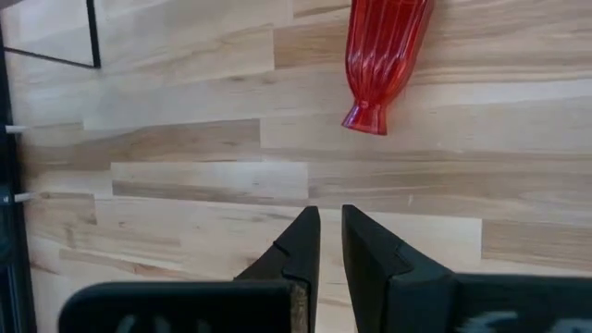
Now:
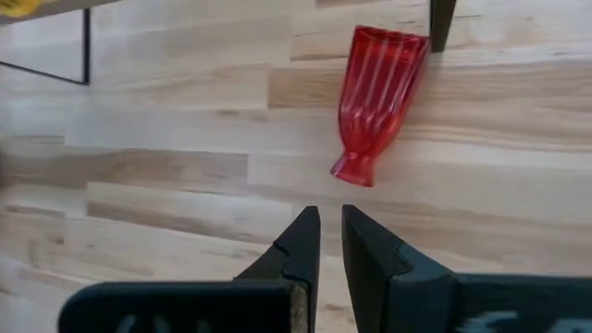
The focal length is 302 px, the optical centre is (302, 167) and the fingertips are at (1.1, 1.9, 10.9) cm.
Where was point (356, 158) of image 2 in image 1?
[367, 107]
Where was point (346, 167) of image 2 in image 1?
[358, 118]
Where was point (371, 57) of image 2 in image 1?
[374, 4]
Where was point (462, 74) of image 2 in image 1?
[473, 9]
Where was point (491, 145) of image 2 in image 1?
[510, 81]
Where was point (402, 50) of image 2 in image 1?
out of view
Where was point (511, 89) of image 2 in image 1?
[527, 18]
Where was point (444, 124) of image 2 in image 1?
[458, 64]
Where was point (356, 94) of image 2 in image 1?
[362, 44]
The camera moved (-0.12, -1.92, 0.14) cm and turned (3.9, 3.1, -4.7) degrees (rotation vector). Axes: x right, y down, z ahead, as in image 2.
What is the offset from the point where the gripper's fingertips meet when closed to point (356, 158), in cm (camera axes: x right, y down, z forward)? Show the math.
Match in image 1: (367, 107)
Lens distortion: small
With the camera's turn undone = (367, 107) rotated by (-3.9, -3.1, 4.7) degrees = (353, 133)
Parallax in y = 133 − 158 = -25 px
Pixels from centre = 133 − 167 = -34 px
Depth = (focal length × move down − pixels from centre × move ahead) ÷ parallax = (302 × (-1.92) − (-34) × 0.14) ÷ (-25) = (-579.84 − (-4.76)) ÷ (-25) = -575.08 ÷ (-25) = 23.0 cm
Right of the camera = (x − centre x) × depth ÷ focal length = (356 − 302) × 23.0 ÷ 302 = 4.1 cm
Down from the camera = (y − centre y) × depth ÷ focal length = (158 − 167) × 23.0 ÷ 302 = -0.7 cm
From the fingertips = (right, down, depth) − fingertips = (4.1, -0.7, 23.0) − (1.1, 1.9, 10.9) = (3.0, -2.6, 12.1) cm
Between the fingers? no
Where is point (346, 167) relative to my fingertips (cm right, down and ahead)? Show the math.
Match in image 1: (358, 118)
Lens distortion: small
With the camera's turn undone = (358, 118) rotated by (-3.9, -3.1, 4.7) degrees = (344, 143)
Parallax in y = 143 − 167 = -24 px
Pixels from centre = 143 − 167 = -24 px
Depth = (focal length × move down − pixels from centre × move ahead) ÷ parallax = (302 × (-1.92) − (-24) × 0.14) ÷ (-24) = (-579.84 − (-3.36)) ÷ (-24) = -576.48 ÷ (-24) = 24.0 cm
Right of the camera = (x − centre x) × depth ÷ focal length = (346 − 302) × 24.0 ÷ 302 = 3.5 cm
Down from the camera = (y − centre y) × depth ÷ focal length = (167 − 167) × 24.0 ÷ 302 = 0.0 cm
From the fingertips = (right, down, depth) − fingertips = (3.5, 0.0, 24.0) − (1.1, 1.9, 10.9) = (2.4, -1.9, 13.1) cm
Between the fingers? no
